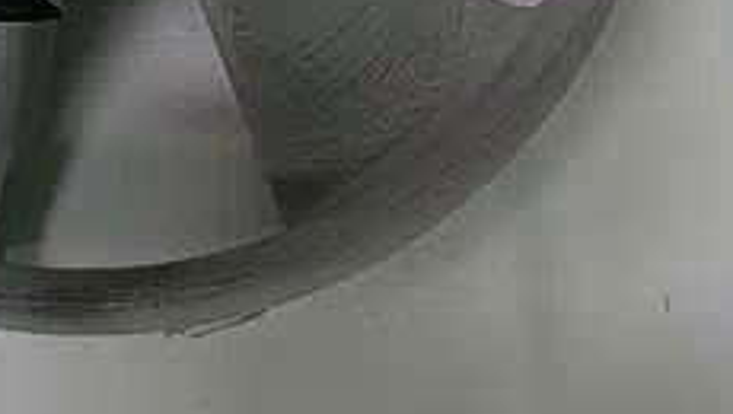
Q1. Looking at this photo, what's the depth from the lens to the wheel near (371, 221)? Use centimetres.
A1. I'd say 17.2 centimetres.

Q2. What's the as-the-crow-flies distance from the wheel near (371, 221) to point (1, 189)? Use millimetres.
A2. It's about 102 millimetres.

